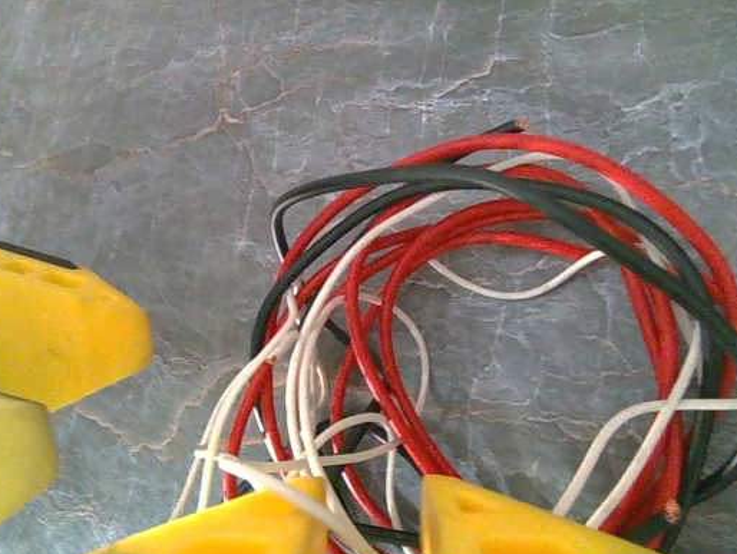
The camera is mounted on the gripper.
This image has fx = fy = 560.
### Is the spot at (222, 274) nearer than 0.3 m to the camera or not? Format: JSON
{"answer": true}

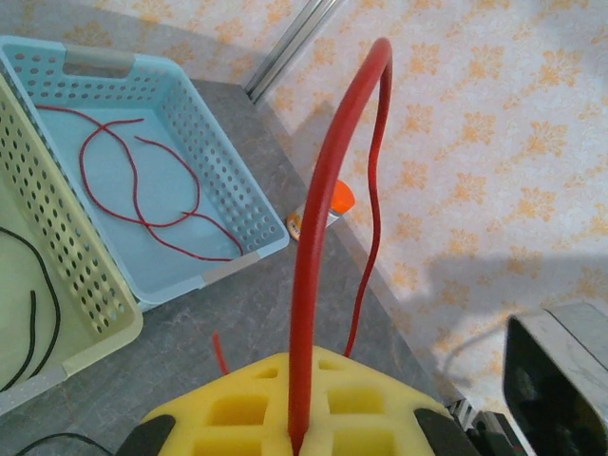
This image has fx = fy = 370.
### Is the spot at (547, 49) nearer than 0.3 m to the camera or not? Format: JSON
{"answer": false}

